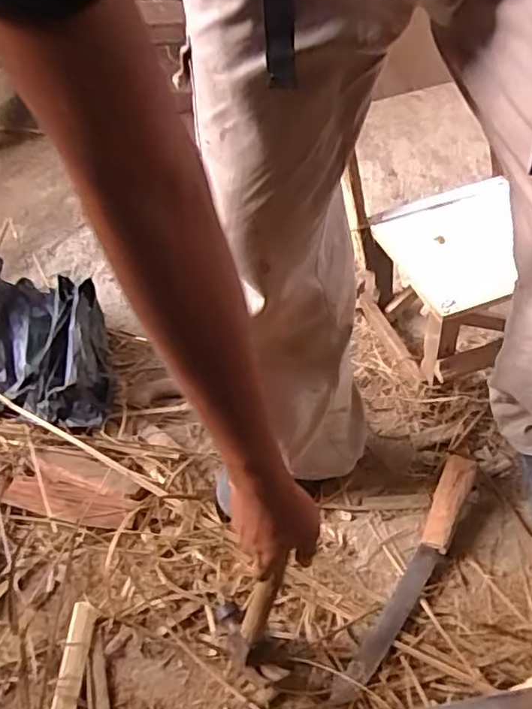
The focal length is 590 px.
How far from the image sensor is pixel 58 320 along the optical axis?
3.448ft

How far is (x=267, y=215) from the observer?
57.5 cm

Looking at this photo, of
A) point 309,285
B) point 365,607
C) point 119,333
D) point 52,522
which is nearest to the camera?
point 309,285

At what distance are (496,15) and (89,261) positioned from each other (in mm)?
1035

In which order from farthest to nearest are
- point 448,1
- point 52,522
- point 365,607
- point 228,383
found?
point 52,522 > point 365,607 > point 448,1 > point 228,383

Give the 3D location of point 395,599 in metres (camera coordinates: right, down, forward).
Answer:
(0.175, 0.332, 0.750)

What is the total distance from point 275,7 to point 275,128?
92mm

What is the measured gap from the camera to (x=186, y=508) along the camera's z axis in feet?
2.84

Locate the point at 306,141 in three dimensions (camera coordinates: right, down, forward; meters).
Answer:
(0.040, -0.190, 0.556)

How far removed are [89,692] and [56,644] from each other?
81 millimetres

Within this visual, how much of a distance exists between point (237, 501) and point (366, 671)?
0.35 meters

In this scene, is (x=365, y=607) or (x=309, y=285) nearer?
(x=309, y=285)

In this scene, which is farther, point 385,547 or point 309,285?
point 385,547

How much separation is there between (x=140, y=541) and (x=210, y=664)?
0.21m

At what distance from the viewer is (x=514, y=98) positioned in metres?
0.47

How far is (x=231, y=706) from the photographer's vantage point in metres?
0.68

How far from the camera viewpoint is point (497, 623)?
725 millimetres

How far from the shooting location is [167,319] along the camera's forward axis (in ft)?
1.24

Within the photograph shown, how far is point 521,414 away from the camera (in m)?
0.81

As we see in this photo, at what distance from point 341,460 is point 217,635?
0.30 meters

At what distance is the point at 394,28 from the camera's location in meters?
0.50

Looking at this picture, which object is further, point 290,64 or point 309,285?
point 309,285

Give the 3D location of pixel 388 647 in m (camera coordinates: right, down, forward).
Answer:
(0.158, 0.378, 0.710)
